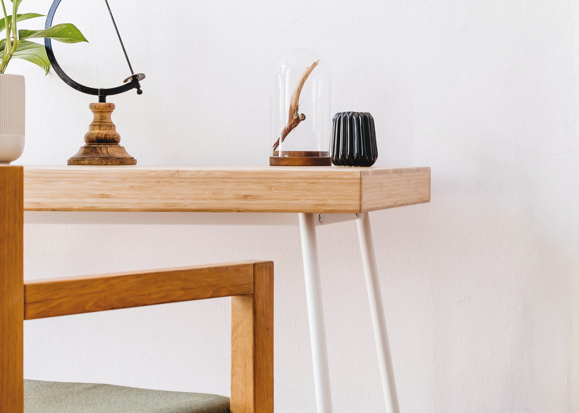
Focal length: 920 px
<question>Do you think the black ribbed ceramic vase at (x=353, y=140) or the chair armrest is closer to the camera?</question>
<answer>Depth-wise, of the black ribbed ceramic vase at (x=353, y=140) and the chair armrest, the nearer is the chair armrest.</answer>
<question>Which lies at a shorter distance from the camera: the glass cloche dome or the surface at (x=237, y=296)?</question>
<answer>Measured from the camera, the closer of the glass cloche dome and the surface at (x=237, y=296) is the surface at (x=237, y=296).</answer>
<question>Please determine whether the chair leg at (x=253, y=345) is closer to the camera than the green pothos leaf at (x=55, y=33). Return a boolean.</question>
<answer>true</answer>
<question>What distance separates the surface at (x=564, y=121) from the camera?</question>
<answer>The surface at (x=564, y=121) appears at a camera distance of 1.82 m.</answer>
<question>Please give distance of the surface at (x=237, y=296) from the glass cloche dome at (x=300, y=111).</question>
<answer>The vector from the surface at (x=237, y=296) to the glass cloche dome at (x=300, y=111) has a length of 0.65 m.</answer>
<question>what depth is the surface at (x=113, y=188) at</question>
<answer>The range from the camera to the surface at (x=113, y=188) is 1.44 m.</answer>
